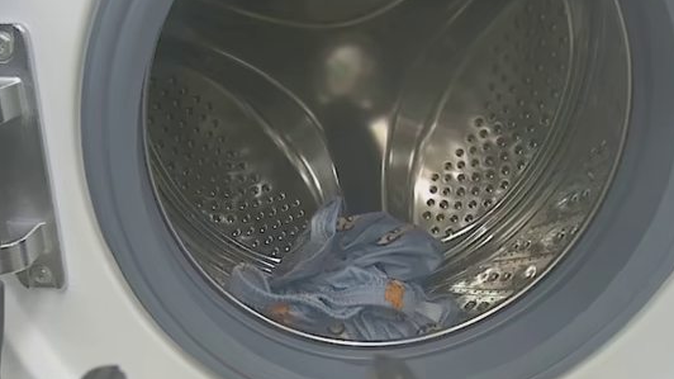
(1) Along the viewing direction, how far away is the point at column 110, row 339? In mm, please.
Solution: 359 mm.
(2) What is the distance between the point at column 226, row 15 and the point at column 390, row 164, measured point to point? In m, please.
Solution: 0.230 m.
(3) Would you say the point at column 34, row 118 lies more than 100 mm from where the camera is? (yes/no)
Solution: Yes.
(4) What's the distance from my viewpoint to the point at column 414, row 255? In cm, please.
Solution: 53.1 cm.
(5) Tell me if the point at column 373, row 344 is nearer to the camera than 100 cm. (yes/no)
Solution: Yes.
